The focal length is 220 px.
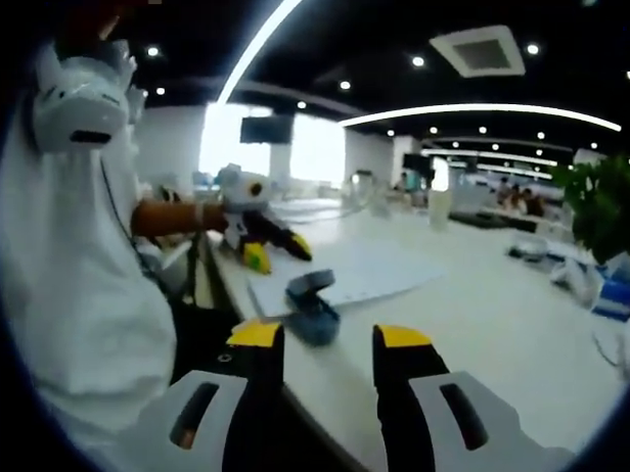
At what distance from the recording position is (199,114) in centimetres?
358.8

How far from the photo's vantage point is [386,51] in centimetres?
217.2

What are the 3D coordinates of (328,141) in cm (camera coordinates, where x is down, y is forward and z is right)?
(-245.7, 528.2, 34.6)

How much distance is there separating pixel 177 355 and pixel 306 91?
5030 millimetres

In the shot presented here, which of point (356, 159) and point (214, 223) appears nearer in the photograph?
point (214, 223)

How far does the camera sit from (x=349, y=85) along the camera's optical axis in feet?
11.575

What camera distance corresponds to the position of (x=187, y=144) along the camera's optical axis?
362.6 cm

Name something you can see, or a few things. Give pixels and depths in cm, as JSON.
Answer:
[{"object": "white paper sheet", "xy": [358, 278], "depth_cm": 28.0}, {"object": "blue hole punch", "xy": [312, 304], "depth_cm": 17.6}]

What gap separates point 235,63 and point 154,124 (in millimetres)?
2061

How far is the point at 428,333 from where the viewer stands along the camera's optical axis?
16.2 centimetres

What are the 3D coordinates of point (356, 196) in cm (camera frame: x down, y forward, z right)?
(-18.3, 98.7, 19.2)

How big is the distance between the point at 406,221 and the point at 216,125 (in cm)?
458.5

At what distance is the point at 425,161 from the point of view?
12.772 ft

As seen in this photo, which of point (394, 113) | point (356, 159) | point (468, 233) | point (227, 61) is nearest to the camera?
point (468, 233)

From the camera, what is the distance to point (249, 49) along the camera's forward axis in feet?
6.508

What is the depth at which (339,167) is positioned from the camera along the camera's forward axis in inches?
219.33

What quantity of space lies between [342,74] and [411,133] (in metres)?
3.287

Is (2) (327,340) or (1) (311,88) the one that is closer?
(2) (327,340)
